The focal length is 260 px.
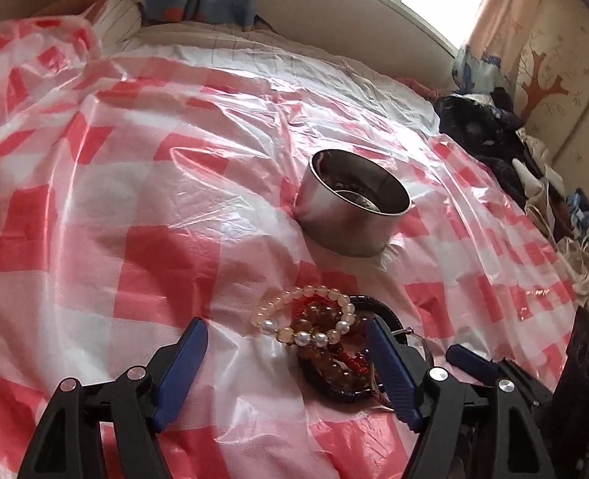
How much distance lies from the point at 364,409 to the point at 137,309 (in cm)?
13.7

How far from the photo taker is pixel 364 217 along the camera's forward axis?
18.9cm

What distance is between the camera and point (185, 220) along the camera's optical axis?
14.2 cm

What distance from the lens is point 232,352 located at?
11.6 cm

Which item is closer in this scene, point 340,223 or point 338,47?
point 340,223

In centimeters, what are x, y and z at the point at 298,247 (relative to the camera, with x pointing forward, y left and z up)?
(17.9, -0.3, -0.5)

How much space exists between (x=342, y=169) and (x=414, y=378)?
218mm

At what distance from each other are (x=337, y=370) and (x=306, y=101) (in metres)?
0.424

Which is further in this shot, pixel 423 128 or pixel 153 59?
pixel 423 128

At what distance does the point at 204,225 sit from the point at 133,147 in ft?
0.315

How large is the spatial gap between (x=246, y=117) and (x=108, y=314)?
0.228 meters

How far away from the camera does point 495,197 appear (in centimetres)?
45.3

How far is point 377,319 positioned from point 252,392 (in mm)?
67

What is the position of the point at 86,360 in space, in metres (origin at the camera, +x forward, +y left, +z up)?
(0.080, 0.095, -0.054)

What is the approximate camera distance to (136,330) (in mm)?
101

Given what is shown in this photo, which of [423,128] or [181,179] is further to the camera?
[423,128]

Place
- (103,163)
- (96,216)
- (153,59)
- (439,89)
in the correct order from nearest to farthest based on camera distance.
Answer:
(96,216) → (103,163) → (153,59) → (439,89)

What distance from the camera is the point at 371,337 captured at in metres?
0.105

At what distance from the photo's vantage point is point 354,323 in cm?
15.7

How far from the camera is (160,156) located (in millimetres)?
161

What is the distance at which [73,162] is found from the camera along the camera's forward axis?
5.16 inches

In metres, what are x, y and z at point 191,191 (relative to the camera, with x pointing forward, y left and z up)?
(0.156, 0.066, 0.032)

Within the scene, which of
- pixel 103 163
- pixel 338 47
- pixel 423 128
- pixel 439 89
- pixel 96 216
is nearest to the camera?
pixel 96 216
